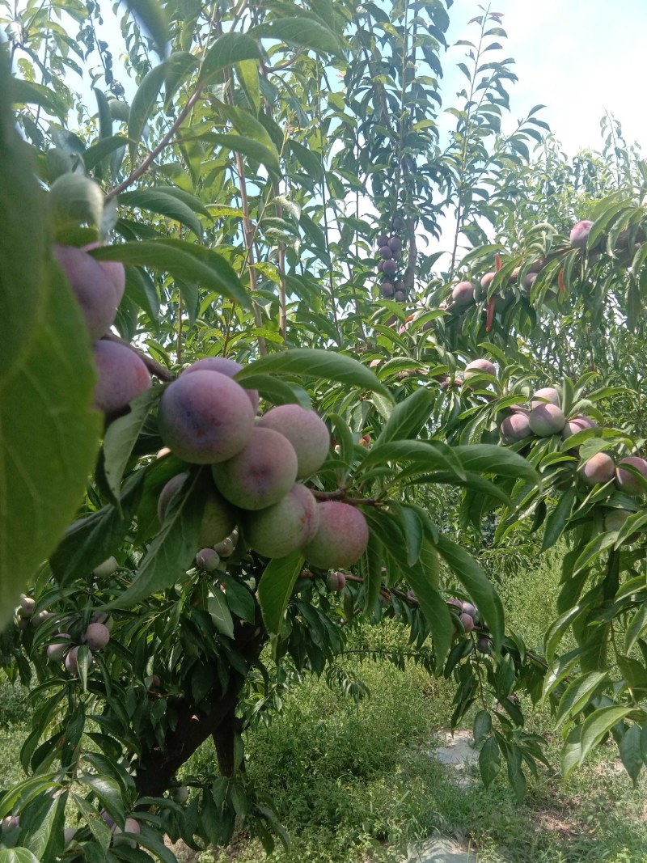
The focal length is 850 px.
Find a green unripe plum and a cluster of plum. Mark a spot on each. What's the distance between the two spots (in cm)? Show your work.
Green unripe plum: pixel (205, 417), depth ≈ 41.0 cm
Cluster of plum: pixel (255, 469), depth ≈ 43.2 cm
Gap in the image plane ≈ 3.4 cm
Depth gap = 43.2 − 41.0 = 2.2 cm
Total distance = √(gap in the image plane² + depth gap²) = √(3.4² + 2.2²) = 4.0 cm
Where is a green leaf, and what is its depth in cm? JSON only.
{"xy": [181, 264], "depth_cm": 39.4}
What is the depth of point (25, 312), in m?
0.189
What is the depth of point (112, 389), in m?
0.405
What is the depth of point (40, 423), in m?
0.209
